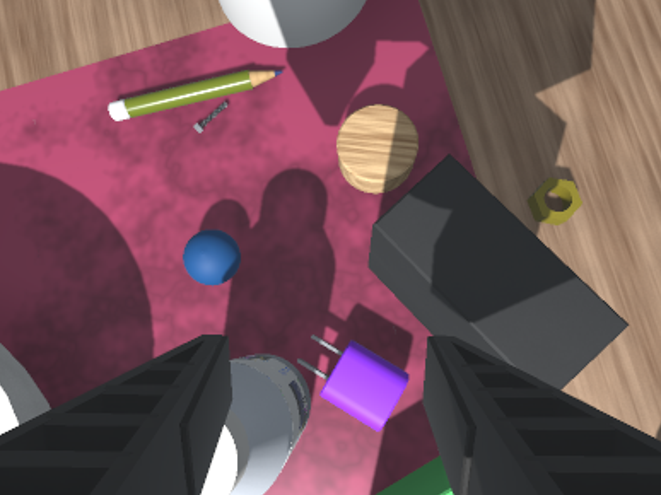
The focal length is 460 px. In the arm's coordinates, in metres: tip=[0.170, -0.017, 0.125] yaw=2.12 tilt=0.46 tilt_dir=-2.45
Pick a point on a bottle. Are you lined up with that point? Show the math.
Bottle: at (255, 432)
Where the gripper would land: (344, 348)
Error right in the picture ~ -0.024 m
Error up in the picture ~ -0.023 m
Picture right, in the arm's axes = (cos(yaw), sin(yaw)) = (cos(2.12), sin(2.12)) = (-0.522, 0.853)
Picture up, in the arm's axes = (-sin(yaw), cos(yaw)) = (-0.853, -0.522)
Move = error right * picture right + error up * picture up = -0.024 * (-0.522, 0.853) + (-0.023) * (-0.853, -0.522) = (0.032, -0.008) m
New position = tip + move = (0.170, -0.017) + (0.032, -0.008) = (0.202, -0.025) m
Distance to move = sqrt(0.032**2 + (-0.008)**2) = 0.033 m
Lined up (within 0.02 m)? 0.033 >= 0.02, so no
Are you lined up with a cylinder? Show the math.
Cylinder: at (376, 147)
Where the gripper would land: (344, 348)
Error right in the picture ~ 0.016 m
Error up in the picture ~ 0.093 m
Picture right, in the arm's axes = (cos(yaw), sin(yaw)) = (cos(2.12), sin(2.12)) = (-0.522, 0.853)
Picture up, in the arm's axes = (-sin(yaw), cos(yaw)) = (-0.853, -0.522)
Move = error right * picture right + error up * picture up = 0.016 * (-0.522, 0.853) + 0.093 * (-0.853, -0.522) = (-0.088, -0.035) m
New position = tip + move = (0.170, -0.017) + (-0.088, -0.035) = (0.082, -0.052) m
Distance to move = sqrt((-0.088)**2 + (-0.035)**2) = 0.095 m
Lined up (within 0.02 m)? 0.095 >= 0.02, so no
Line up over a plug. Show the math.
Plug: at (362, 383)
Where the gripper would land: (344, 348)
Error right in the picture ~ 0.009 m
Error up in the picture ~ -0.014 m
Picture right, in the arm's axes = (cos(yaw), sin(yaw)) = (cos(2.12), sin(2.12)) = (-0.522, 0.853)
Picture up, in the arm's axes = (-sin(yaw), cos(yaw)) = (-0.853, -0.522)
Move = error right * picture right + error up * picture up = 0.009 * (-0.522, 0.853) + (-0.014) * (-0.853, -0.522) = (0.007, 0.015) m
New position = tip + move = (0.170, -0.017) + (0.007, 0.015) = (0.177, -0.002) m
Distance to move = sqrt(0.007**2 + 0.015**2) = 0.017 m
Lined up already (within 0.02 m)? 0.017 < 0.02, so yes
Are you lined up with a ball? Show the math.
Ball: at (212, 256)
Where the gripper would land: (344, 348)
Error right in the picture ~ -0.059 m
Error up in the picture ~ 0.042 m
Picture right, in the arm's axes = (cos(yaw), sin(yaw)) = (cos(2.12), sin(2.12)) = (-0.522, 0.853)
Picture up, in the arm's axes = (-sin(yaw), cos(yaw)) = (-0.853, -0.522)
Move = error right * picture right + error up * picture up = -0.059 * (-0.522, 0.853) + 0.042 * (-0.853, -0.522) = (-0.005, -0.072) m
New position = tip + move = (0.170, -0.017) + (-0.005, -0.072) = (0.165, -0.089) m
Distance to move = sqrt((-0.005)**2 + (-0.072)**2) = 0.072 m
Lined up (within 0.02 m)? 0.072 >= 0.02, so no
